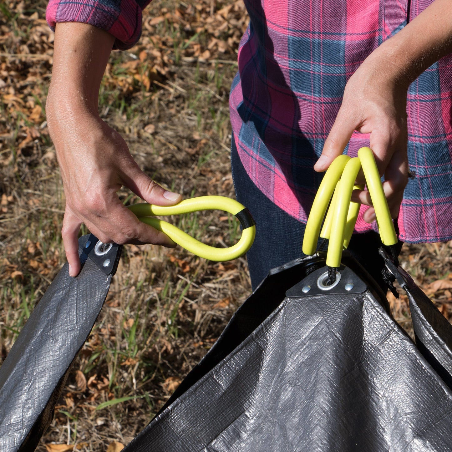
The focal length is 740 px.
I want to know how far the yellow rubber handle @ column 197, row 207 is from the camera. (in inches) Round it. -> 26 inches.
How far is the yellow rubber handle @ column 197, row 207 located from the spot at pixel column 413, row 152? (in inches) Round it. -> Estimated: 9 inches.
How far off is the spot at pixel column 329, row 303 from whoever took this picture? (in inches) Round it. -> The camera is 24 inches from the spot at pixel column 329, row 303.
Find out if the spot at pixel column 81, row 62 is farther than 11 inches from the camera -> yes
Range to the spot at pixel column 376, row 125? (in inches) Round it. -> Maybe 23 inches.
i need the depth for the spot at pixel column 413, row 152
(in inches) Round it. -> Its depth is about 29 inches.
